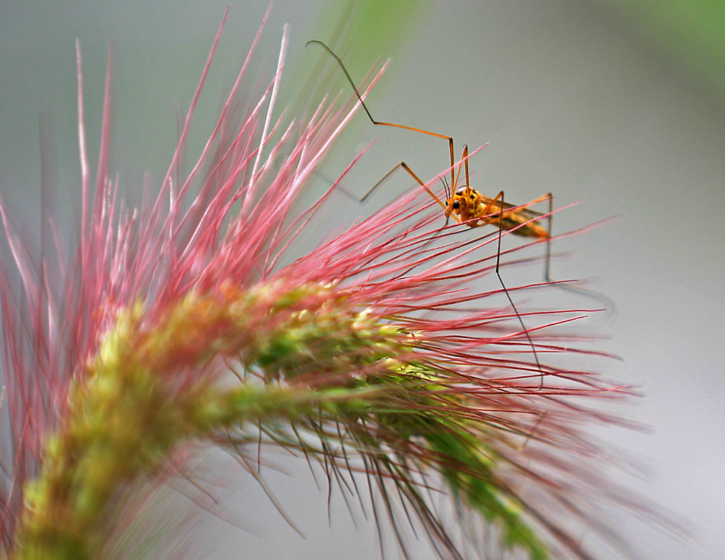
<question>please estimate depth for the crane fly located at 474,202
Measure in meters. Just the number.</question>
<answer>0.091</answer>
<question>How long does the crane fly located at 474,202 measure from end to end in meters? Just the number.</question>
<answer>0.044</answer>
